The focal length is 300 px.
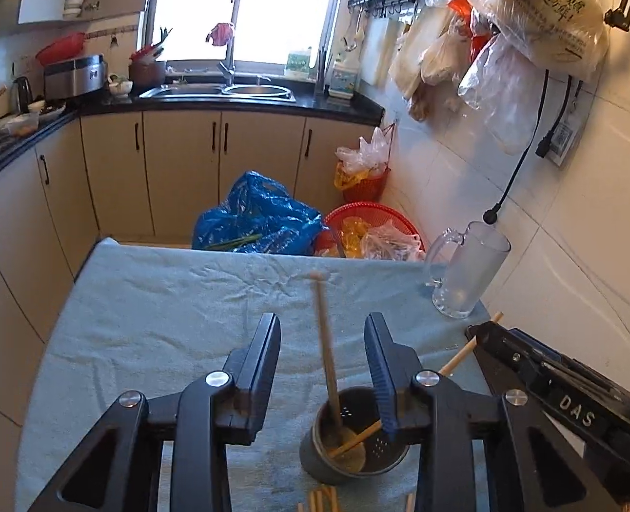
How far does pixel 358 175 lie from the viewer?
113.4 centimetres

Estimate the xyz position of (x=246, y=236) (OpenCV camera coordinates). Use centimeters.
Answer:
(-17.7, -4.9, 76.4)

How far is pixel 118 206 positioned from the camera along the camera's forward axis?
1311 millimetres

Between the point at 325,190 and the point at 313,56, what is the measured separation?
2.837 ft

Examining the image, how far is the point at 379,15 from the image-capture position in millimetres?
1123

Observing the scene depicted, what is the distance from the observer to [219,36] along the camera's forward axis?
115.0cm

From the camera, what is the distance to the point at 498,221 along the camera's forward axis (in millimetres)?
609

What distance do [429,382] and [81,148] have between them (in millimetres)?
1614

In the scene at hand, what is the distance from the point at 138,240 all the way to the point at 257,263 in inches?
51.62

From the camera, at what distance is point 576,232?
39.5 centimetres

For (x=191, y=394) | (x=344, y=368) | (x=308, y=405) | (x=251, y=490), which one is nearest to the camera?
(x=191, y=394)

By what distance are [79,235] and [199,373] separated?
4.451 ft

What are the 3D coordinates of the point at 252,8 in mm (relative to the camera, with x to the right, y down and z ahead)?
(-380, -1443, 1285)

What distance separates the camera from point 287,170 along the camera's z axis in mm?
1354

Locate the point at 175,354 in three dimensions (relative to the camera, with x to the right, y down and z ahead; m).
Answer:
(-0.173, 0.123, 0.329)

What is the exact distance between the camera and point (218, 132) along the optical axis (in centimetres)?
118.1

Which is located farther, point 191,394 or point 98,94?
point 98,94

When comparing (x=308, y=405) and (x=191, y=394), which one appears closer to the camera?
(x=191, y=394)

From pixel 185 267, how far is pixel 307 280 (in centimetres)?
19.8

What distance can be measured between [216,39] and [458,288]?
5.010ft

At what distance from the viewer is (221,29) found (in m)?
1.126

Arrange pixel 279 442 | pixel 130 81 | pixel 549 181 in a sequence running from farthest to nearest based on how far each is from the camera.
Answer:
pixel 130 81 > pixel 549 181 > pixel 279 442

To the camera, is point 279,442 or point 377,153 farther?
point 377,153
